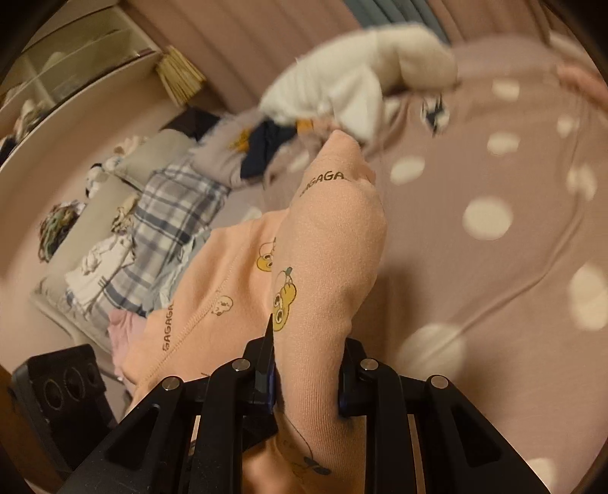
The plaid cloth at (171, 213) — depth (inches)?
26.5 inches
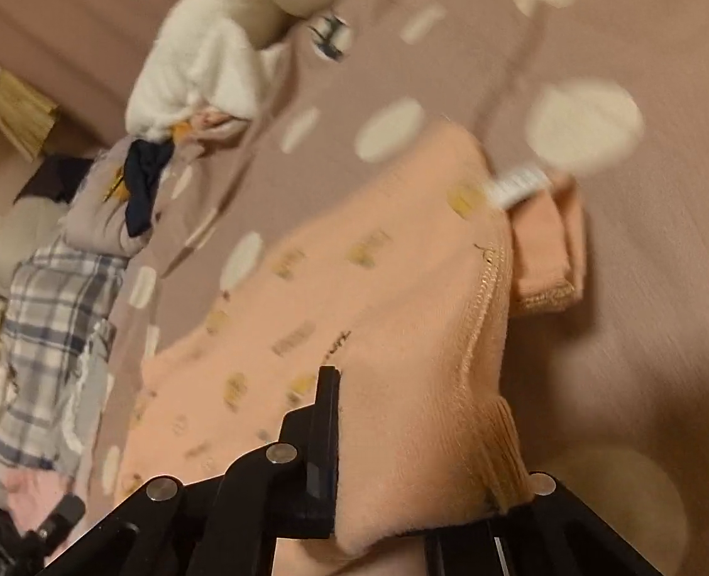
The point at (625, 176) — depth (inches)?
5.1 inches
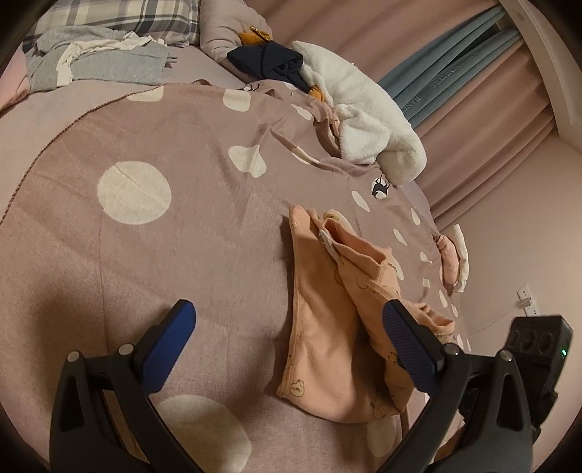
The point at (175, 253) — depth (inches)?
5.5 inches
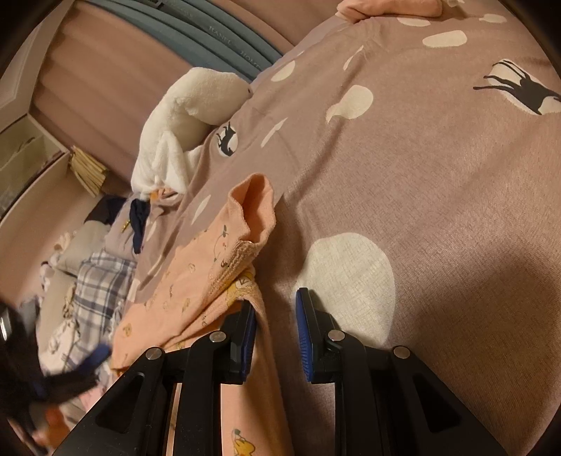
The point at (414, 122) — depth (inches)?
4.0 inches
